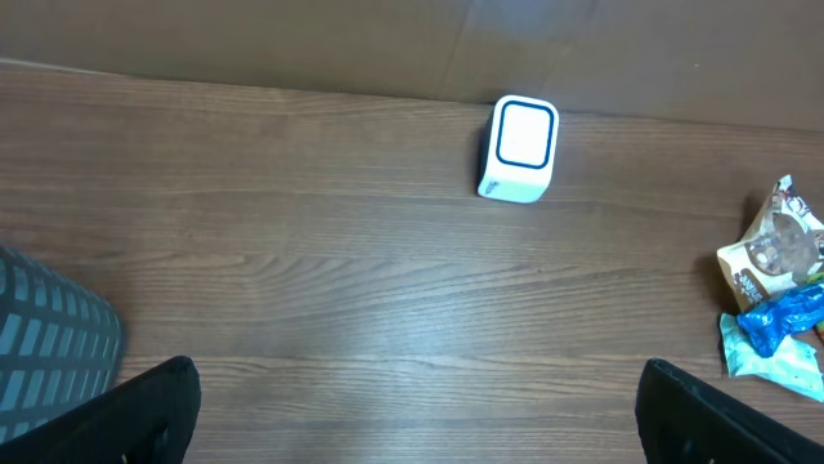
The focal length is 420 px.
Seen from the wrist camera, the grey basket near 61,333 is offset from the fingertips by 11.2 in left.
Along the tool axis, the grey basket near 61,333 sits beyond the tool tip by 7.5 in.
